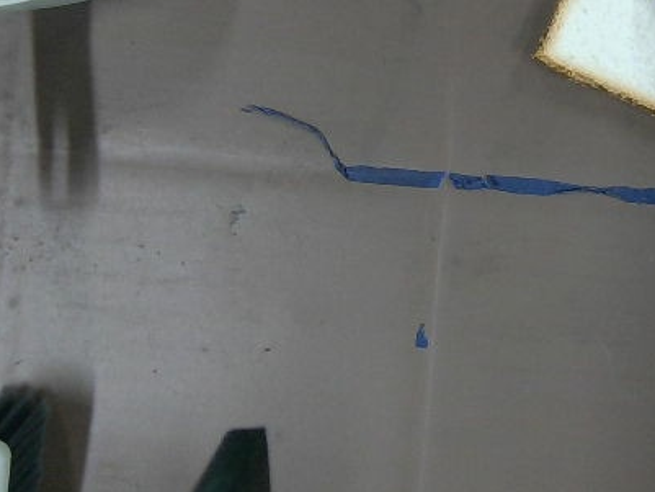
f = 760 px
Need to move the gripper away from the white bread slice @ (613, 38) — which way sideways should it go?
Left.
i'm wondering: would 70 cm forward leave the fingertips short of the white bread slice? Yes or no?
No.
